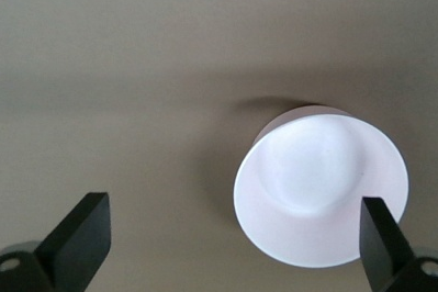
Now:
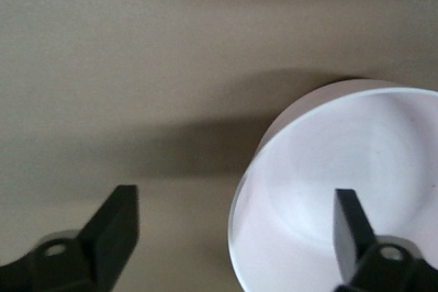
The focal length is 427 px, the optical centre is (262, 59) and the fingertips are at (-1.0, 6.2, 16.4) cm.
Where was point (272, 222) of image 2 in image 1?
[259, 189]
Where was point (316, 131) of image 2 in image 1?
[290, 135]
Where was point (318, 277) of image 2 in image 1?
[286, 224]
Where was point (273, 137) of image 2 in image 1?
[263, 137]
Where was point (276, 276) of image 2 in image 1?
[260, 220]
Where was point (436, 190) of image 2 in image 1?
[363, 176]
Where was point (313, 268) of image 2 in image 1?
[283, 221]
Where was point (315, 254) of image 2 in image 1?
[284, 212]
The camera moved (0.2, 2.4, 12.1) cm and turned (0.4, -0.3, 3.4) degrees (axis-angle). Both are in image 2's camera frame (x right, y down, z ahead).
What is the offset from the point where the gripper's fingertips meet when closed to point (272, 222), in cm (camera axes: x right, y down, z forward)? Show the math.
In image 1: (259, 189)
Lens distortion: small
With the camera's turn undone = (259, 189) rotated by (-0.4, 0.3, -3.4) degrees = (269, 192)
Disparity in y = 192 - 222 = -30 px
Pixels from centre = 192 - 59 = 133 px
Depth = (focal length * move down - pixels from centre * move ahead) / disparity = (427 * 2.4 - 133 * 12.1) / (-30) = (1024.8 - 1609.3) / (-30) = -584.5 / (-30) = 19.5 cm
Right of the camera = (x - centre x) * depth / focal length = (272 - 262) * 19.5 / 427 = 0.5 cm
Down from the camera = (y - centre y) * depth / focal length = (222 - 59) * 19.5 / 427 = 7.4 cm
Offset = (right, down, depth) - fingertips = (0.5, 7.4, 19.5) - (-1.0, 6.2, 16.4) = (1.5, 1.2, 3.1) cm
Would the fingertips close on that exact spot? no
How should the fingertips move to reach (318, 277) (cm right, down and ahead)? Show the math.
In image 1: (286, 224)
Lens distortion: small
With the camera's turn undone = (286, 224) rotated by (-0.4, 0.3, -3.4) degrees = (298, 226)
Disparity in y = 226 - 277 = -51 px
Pixels from centre = 226 - 59 = 167 px
Depth = (focal length * move down - pixels from centre * move ahead) / disparity = (427 * 2.4 - 167 * 12.1) / (-51) = (1024.8 - 2020.7) / (-51) = -995.9 / (-51) = 19.5 cm
Right of the camera = (x - centre x) * depth / focal length = (318 - 262) * 19.5 / 427 = 2.6 cm
Down from the camera = (y - centre y) * depth / focal length = (277 - 59) * 19.5 / 427 = 10.0 cm
Offset = (right, down, depth) - fingertips = (2.6, 10.0, 19.5) - (-1.0, 6.2, 16.4) = (3.6, 3.8, 3.1) cm
Would the fingertips close on that exact spot? no
